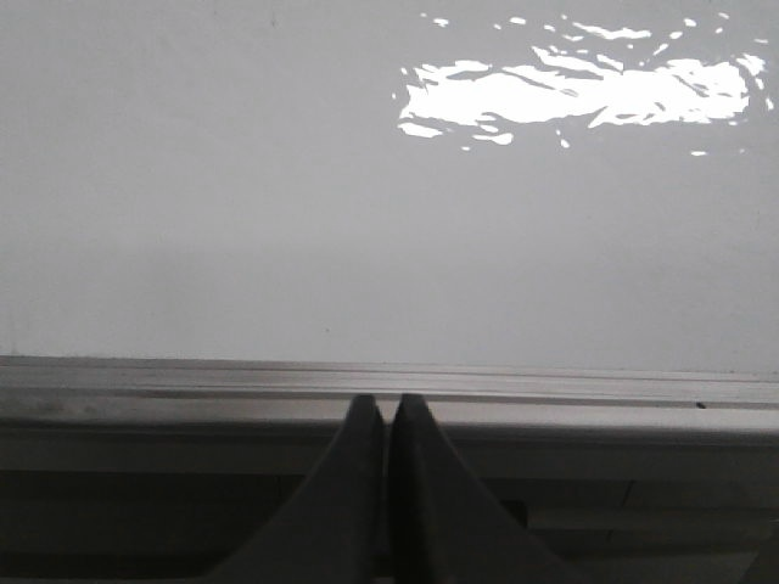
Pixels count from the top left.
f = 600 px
the large glossy white whiteboard at (304,207) depth (from camera) = 19.2 cm
the large glossy white whiteboard at (304,207) sideways distance from gripper = 2.6 cm to the left
Cam-frame fingertip up/down to face the large glossy white whiteboard at (304,207) = up
